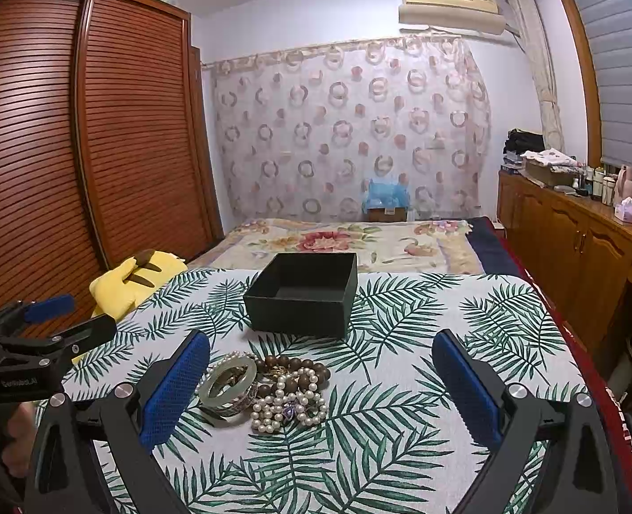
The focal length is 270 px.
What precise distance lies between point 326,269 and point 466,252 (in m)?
0.93

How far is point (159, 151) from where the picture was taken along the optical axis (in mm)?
1049

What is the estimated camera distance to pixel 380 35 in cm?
159.2

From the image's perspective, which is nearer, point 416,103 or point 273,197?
point 416,103

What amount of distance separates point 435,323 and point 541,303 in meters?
0.18

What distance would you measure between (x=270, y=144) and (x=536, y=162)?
200.4 centimetres

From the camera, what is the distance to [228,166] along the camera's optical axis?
229.4 centimetres

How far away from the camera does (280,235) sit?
1478 mm

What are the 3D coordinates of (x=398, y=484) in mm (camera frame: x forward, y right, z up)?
(152, 63, -178)

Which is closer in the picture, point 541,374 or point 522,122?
point 541,374

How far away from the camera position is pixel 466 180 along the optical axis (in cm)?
189.6

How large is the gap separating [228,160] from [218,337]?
7.380 feet

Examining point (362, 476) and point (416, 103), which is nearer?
point (362, 476)

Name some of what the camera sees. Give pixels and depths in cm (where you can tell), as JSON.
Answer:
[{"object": "white pearl string", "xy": [285, 410]}, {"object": "pale green bangle", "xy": [228, 380]}, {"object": "empty black open box", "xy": [305, 295]}, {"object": "yellow plush toy", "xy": [138, 281], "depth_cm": 69.5}]

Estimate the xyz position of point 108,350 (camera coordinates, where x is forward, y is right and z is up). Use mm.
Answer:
(321, -329, -148)

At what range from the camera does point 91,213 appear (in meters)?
0.72

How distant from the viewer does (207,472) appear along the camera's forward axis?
17.2 cm

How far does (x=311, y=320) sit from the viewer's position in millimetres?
321
